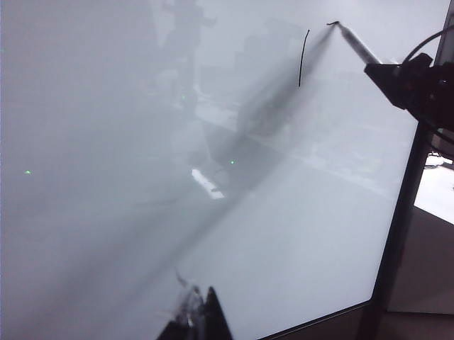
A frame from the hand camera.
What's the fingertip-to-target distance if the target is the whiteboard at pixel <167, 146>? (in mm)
around 306 mm
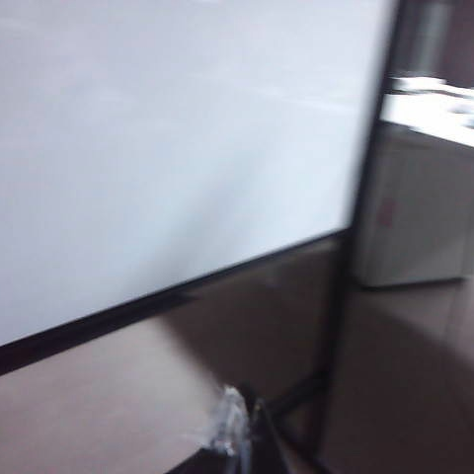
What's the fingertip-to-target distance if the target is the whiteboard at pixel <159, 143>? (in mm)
around 413 mm
